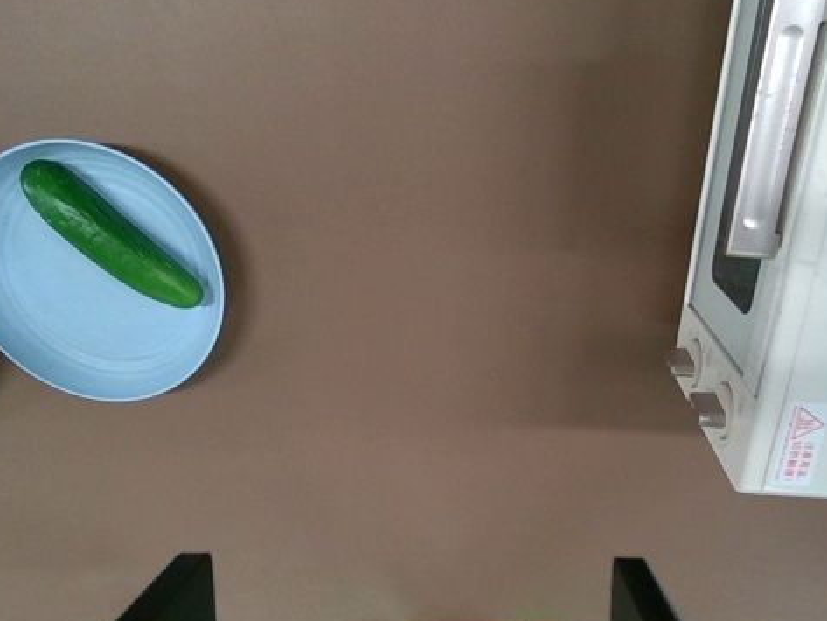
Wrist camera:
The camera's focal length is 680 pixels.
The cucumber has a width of 0.039 metres.
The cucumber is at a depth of 0.517 metres.
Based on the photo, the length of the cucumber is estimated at 0.161 metres.
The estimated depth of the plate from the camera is 0.587 metres.
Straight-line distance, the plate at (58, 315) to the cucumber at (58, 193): 0.124 metres.
